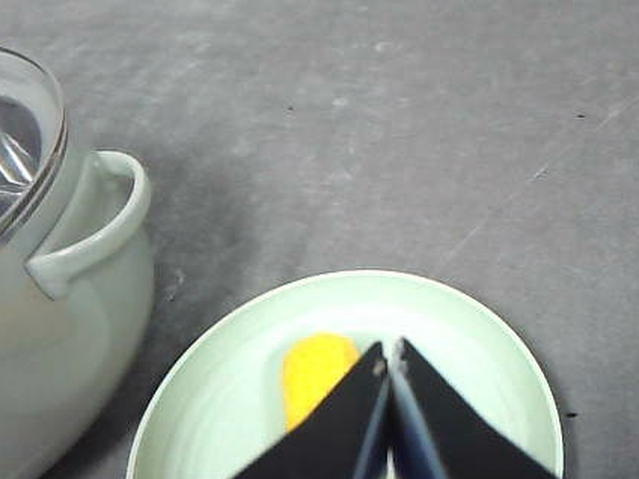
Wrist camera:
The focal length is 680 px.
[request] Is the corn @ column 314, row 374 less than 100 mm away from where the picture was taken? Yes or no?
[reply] no
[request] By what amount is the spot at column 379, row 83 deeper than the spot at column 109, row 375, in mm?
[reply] 203 mm
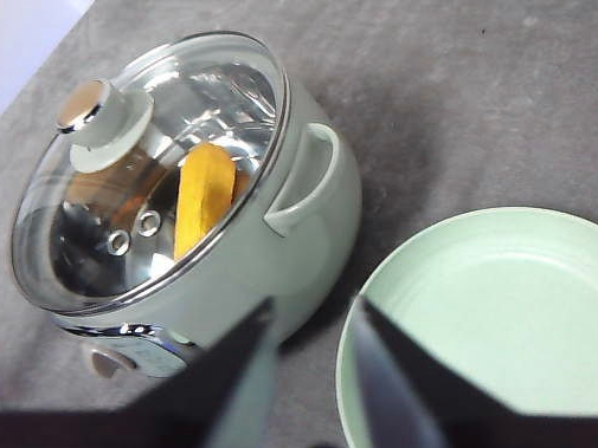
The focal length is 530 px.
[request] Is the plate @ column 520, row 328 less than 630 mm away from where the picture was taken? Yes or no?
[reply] yes
